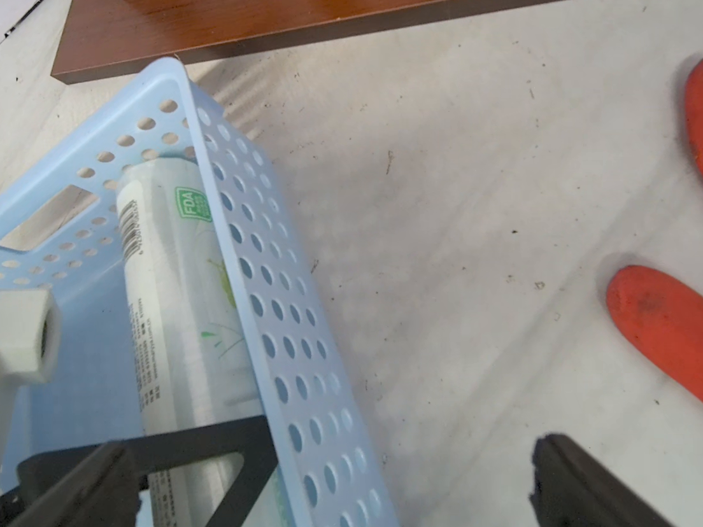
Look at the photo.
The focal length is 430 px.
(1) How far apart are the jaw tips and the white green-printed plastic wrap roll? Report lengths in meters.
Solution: The white green-printed plastic wrap roll is 0.105 m away.
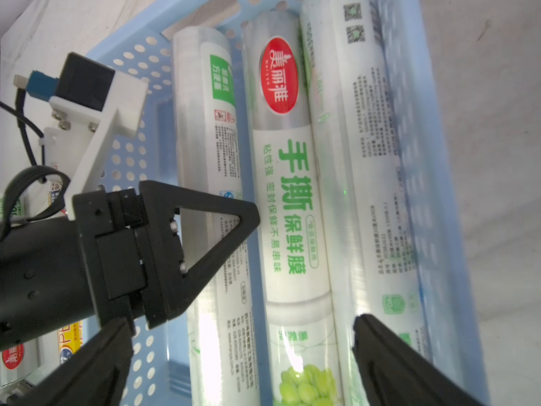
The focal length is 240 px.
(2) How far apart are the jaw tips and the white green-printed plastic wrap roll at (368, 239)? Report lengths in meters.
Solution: The white green-printed plastic wrap roll at (368, 239) is 0.085 m away.
